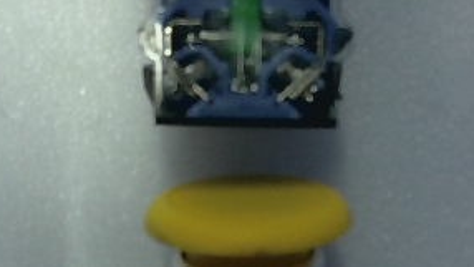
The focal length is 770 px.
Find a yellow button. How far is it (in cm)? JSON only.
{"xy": [234, 216], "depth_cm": 14.4}
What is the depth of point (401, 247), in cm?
17.0
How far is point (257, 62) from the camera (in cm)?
13.6
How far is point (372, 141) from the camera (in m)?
0.169
